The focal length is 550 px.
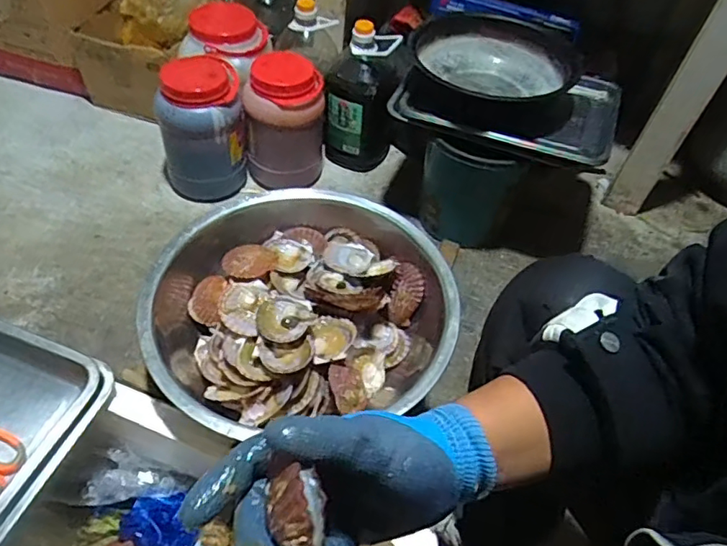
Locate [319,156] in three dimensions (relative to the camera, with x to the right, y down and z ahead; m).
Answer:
(-0.108, -0.283, 1.338)

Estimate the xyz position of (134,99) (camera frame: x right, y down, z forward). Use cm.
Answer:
(-59.4, -45.0, 142.6)

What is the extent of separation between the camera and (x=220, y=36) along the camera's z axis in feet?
3.929

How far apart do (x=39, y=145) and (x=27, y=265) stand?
1.370 ft

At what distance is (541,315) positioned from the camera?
0.485 m

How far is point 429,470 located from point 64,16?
4.721 feet

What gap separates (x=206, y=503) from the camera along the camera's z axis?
32.0 centimetres

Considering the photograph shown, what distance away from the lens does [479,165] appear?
1054mm

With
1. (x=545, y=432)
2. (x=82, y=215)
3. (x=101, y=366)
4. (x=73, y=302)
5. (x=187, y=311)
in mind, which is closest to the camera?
(x=545, y=432)

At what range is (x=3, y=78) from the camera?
1.555 metres

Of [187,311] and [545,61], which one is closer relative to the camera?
[187,311]

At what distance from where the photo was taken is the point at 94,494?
2.233 ft

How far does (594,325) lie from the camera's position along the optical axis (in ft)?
1.245

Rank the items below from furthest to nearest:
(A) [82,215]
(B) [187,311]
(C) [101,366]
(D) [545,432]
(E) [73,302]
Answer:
(A) [82,215] > (E) [73,302] > (B) [187,311] > (C) [101,366] > (D) [545,432]

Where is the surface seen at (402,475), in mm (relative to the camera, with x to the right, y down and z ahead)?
(22, 118, 322)

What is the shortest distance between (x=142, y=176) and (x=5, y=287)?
1.304 feet

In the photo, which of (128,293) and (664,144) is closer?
(128,293)

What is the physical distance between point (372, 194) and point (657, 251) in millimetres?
689

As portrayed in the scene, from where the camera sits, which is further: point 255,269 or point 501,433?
point 255,269

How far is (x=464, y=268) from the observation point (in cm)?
119.4

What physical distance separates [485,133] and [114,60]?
902mm

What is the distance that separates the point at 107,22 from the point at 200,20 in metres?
0.381

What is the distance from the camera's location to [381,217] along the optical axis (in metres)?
0.806
